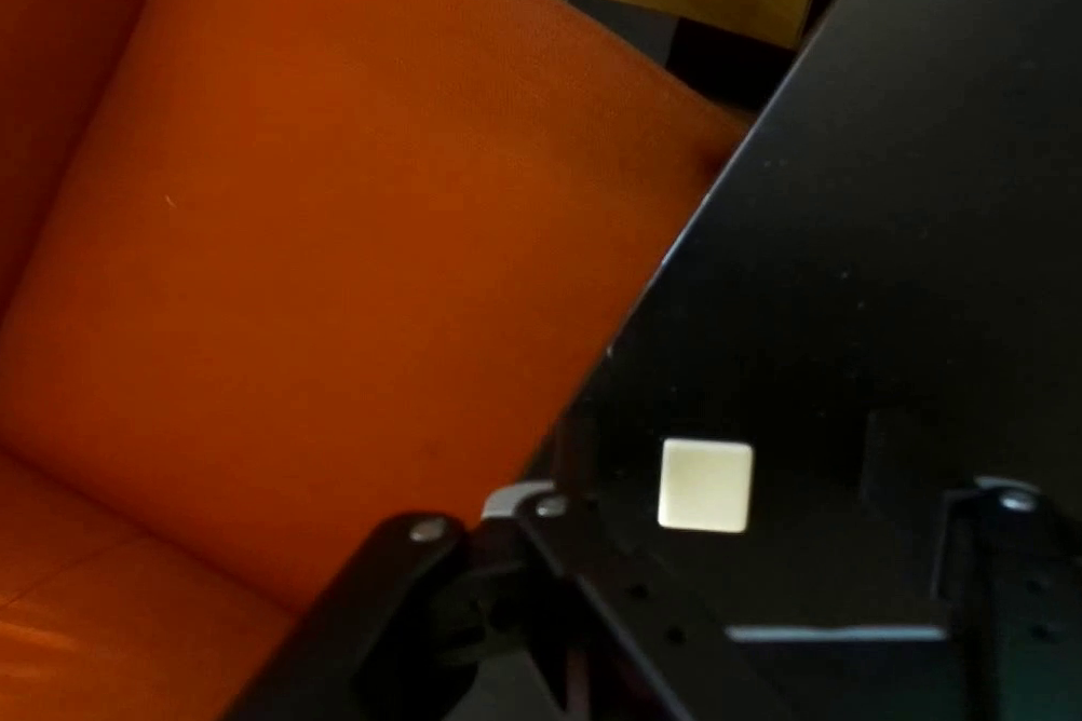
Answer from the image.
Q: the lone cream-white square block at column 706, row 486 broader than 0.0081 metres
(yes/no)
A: Yes
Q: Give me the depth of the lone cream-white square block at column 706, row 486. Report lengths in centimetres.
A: Approximately 17.4 centimetres
